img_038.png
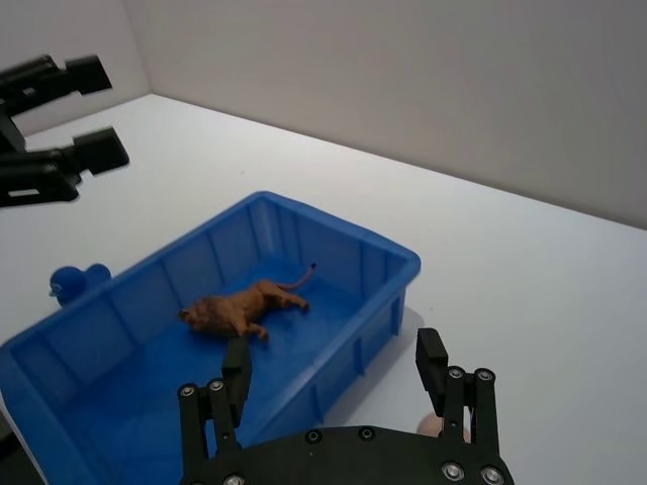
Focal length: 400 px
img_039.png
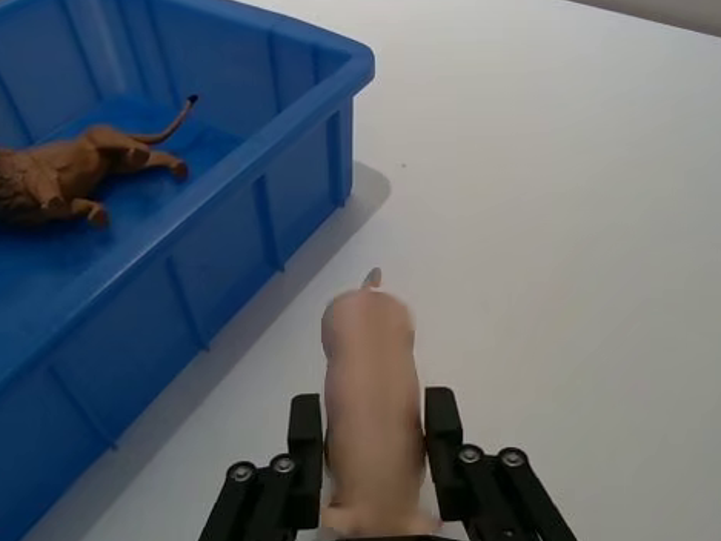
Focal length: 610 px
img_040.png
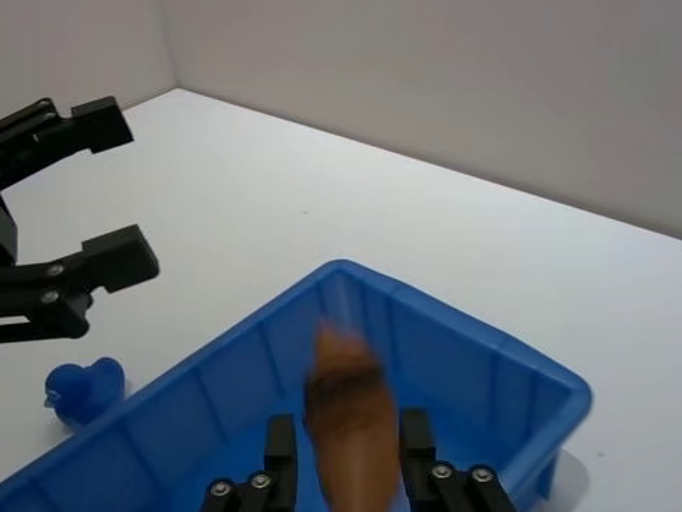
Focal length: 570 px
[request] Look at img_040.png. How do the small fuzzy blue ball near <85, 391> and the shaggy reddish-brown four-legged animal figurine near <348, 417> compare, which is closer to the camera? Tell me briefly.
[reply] Pretty sure it's the shaggy reddish-brown four-legged animal figurine.
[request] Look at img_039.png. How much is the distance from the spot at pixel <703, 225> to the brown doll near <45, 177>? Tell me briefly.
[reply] approx 11.5 inches
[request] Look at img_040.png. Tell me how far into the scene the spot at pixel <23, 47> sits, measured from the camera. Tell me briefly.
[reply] Maybe 29.7 inches.
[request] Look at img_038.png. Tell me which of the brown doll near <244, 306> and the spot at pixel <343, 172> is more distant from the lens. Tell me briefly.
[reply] Looks like the spot at pixel <343, 172>.
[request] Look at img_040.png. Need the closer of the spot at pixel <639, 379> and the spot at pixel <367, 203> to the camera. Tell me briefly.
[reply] The spot at pixel <639, 379> is nearer.
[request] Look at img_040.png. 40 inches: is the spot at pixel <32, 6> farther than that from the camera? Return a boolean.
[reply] False
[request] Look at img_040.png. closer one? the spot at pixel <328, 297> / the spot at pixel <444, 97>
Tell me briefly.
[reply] The spot at pixel <328, 297> sits closer.
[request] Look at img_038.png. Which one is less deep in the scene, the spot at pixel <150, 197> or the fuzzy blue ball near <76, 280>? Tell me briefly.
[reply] The fuzzy blue ball near <76, 280>.
